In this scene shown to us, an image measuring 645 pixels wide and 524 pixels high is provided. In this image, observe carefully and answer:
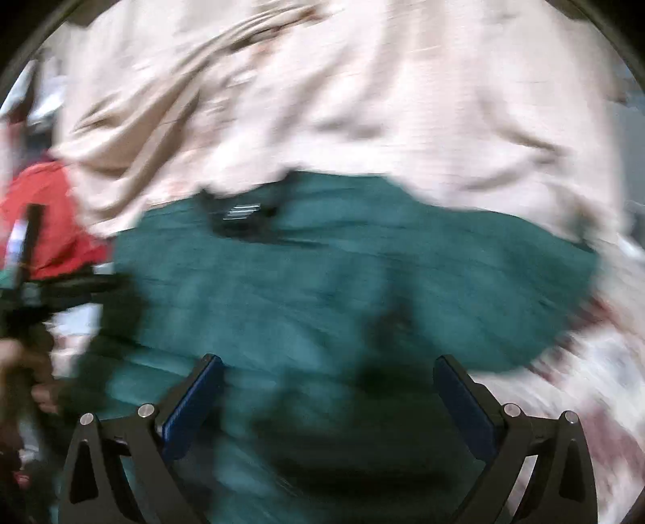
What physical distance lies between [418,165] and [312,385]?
31.0 cm

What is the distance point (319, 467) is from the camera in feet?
0.44

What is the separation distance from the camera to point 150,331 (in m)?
0.24

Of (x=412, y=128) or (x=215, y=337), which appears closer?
(x=215, y=337)

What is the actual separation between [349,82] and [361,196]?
8.17 inches

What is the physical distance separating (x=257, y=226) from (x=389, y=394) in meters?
0.25

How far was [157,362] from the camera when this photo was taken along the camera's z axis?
0.693 feet

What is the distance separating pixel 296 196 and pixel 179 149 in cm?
28.3

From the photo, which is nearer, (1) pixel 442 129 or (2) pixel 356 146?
(1) pixel 442 129

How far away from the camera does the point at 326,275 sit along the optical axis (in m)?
0.28

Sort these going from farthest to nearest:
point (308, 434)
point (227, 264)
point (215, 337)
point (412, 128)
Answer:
point (412, 128)
point (227, 264)
point (215, 337)
point (308, 434)

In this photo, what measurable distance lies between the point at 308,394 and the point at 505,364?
201mm

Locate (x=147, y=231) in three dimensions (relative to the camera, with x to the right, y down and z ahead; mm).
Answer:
(-283, -86, 317)

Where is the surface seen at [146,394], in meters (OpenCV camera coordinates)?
(-0.169, 0.104, 0.174)

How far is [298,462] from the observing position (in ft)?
0.45

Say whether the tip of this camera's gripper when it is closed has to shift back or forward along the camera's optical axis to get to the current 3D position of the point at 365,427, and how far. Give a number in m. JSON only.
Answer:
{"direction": "forward", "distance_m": 0.033}

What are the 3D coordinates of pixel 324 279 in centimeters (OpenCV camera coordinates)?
(-0.1, -0.6, 27.9)

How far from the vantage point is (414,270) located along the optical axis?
247 mm

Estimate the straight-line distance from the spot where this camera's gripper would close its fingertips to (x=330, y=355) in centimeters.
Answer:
10.3

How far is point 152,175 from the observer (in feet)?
1.21

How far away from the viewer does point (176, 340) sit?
232 mm

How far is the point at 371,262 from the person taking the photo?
274mm

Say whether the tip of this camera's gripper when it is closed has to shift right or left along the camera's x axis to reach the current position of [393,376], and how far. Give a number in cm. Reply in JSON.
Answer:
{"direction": "right", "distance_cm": 5.9}

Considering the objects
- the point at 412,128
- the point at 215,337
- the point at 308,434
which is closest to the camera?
the point at 308,434

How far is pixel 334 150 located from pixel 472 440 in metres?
0.39

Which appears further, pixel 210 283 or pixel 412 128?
pixel 412 128

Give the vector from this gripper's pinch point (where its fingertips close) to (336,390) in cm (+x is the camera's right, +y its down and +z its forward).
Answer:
(0.8, 5.2, 6.6)
